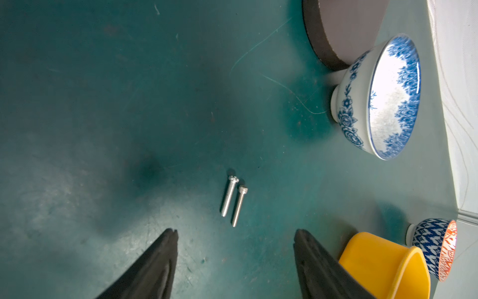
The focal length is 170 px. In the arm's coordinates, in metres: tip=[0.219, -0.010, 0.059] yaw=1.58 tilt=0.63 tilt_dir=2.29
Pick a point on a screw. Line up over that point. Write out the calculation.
Screw: pixel (233, 179)
Going straight down, the gripper lands at: (208, 206)
Error right in the picture ≈ 0.021 m
Error up in the picture ≈ 0.020 m
Picture right, in the arm's axes = (cos(yaw), sin(yaw)) = (cos(1.58), sin(1.58)) = (-0.009, 1.000)
Picture up, in the arm's axes = (-sin(yaw), cos(yaw)) = (-1.000, -0.009)
Move = error right × picture right + error up × picture up = 0.021 × (-0.009, 1.000) + 0.020 × (-1.000, -0.009) = (-0.020, 0.021) m
Target = tip + move = (0.219, -0.010) + (-0.020, 0.021) = (0.199, 0.011) m
Distance to move = √((-0.020)² + 0.021²) = 0.029 m
Lined up to begin with (within 0.02 m)? 0.029 ≥ 0.02, so no
